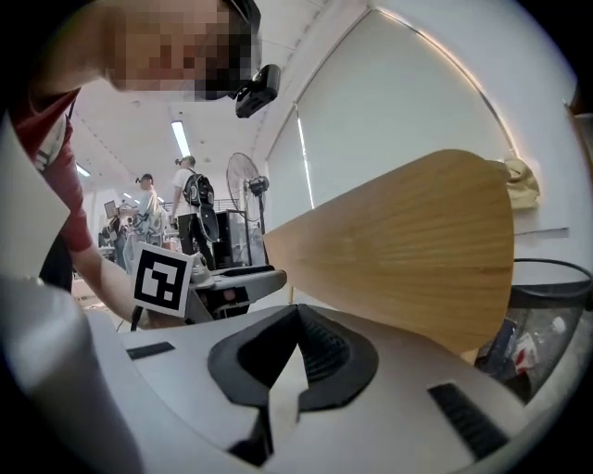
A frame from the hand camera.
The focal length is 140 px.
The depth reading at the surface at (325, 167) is 1.4 m.
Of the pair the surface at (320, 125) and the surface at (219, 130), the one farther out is the surface at (219, 130).
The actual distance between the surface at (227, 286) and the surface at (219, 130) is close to 3.6 m.
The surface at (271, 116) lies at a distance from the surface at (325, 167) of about 1.8 m.
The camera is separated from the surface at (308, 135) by 1.6 m.
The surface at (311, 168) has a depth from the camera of 1.7 m.
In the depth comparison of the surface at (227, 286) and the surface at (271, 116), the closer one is the surface at (227, 286).
